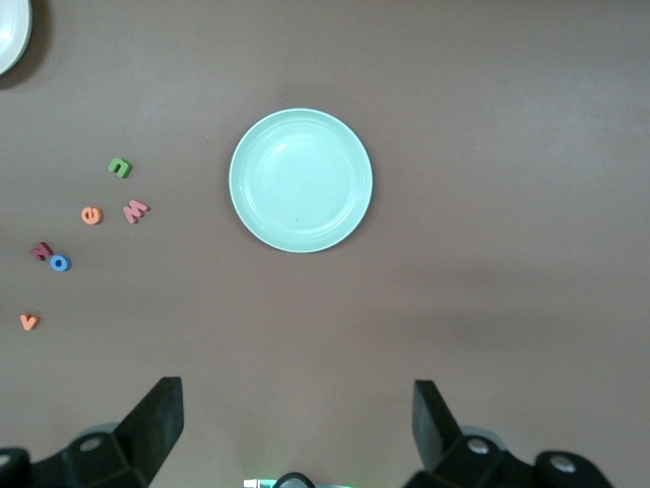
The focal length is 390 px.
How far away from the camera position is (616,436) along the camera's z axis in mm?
645

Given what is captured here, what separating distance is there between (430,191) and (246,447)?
51.6 cm

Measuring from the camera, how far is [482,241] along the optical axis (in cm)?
58.5

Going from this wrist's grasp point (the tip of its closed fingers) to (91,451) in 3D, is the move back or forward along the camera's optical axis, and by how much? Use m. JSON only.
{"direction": "back", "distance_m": 0.062}

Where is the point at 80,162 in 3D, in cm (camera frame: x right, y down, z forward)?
(-36.0, -12.2, 56.8)

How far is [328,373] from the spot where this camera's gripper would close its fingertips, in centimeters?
48.9

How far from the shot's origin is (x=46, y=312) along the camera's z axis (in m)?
0.62

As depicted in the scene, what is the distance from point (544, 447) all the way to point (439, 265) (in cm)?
36.9

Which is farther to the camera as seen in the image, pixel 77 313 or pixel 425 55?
pixel 77 313

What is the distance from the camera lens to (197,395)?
2.106ft

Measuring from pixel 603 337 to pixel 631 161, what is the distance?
271 millimetres

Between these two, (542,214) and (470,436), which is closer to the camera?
(470,436)

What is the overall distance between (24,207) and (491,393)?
2.555ft

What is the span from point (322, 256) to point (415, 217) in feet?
0.49

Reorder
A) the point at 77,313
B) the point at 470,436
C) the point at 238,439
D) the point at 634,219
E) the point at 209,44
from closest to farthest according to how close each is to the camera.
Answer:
the point at 470,436, the point at 209,44, the point at 634,219, the point at 77,313, the point at 238,439

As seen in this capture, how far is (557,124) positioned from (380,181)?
26.1 centimetres

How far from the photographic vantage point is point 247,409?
645 millimetres

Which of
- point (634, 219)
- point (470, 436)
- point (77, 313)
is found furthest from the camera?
point (77, 313)

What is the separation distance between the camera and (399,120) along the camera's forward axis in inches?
21.72

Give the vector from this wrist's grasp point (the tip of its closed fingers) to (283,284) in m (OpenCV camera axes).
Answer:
(-0.056, -0.001, 0.438)

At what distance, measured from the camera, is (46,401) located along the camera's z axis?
64.8cm

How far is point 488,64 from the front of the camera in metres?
0.54

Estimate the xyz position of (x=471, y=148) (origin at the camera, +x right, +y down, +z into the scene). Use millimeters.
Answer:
(205, -138, 559)

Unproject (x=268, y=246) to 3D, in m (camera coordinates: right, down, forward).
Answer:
(-0.088, 0.001, 0.590)

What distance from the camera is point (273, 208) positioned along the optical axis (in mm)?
573

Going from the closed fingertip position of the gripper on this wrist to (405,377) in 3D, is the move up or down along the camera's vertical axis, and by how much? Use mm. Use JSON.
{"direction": "down", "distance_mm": 152}
